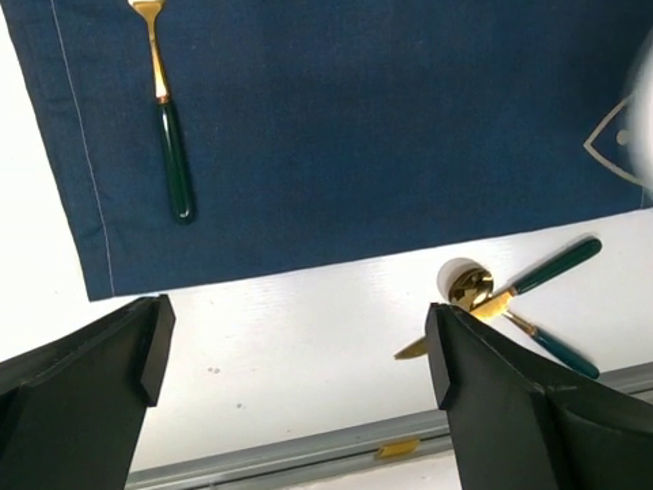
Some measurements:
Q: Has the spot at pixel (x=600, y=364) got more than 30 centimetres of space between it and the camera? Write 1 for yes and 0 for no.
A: 1
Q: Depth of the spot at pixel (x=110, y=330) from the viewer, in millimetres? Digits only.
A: 115
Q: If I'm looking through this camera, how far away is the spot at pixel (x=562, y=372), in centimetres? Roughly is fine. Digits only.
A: 9
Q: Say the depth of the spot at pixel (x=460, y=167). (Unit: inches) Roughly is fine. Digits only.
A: 16
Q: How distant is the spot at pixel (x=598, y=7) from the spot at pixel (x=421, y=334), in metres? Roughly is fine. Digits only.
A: 0.28
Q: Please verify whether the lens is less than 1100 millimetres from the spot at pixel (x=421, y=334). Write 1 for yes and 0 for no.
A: 1
